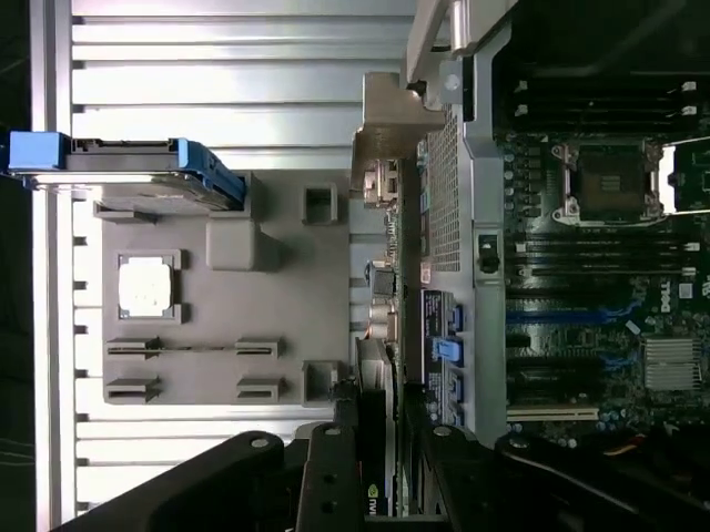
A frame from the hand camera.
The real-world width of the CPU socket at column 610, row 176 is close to 3.2 inches.
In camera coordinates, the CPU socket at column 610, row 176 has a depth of 14.7 inches.
